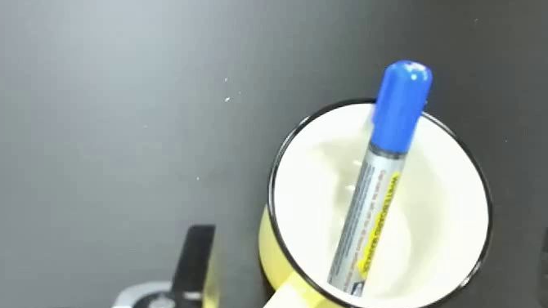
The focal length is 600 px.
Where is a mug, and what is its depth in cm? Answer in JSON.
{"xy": [432, 249], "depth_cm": 24.3}
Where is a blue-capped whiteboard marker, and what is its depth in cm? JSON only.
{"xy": [355, 245], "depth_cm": 23.1}
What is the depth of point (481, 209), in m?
0.251
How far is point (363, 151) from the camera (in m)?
0.254
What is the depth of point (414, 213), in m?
0.248
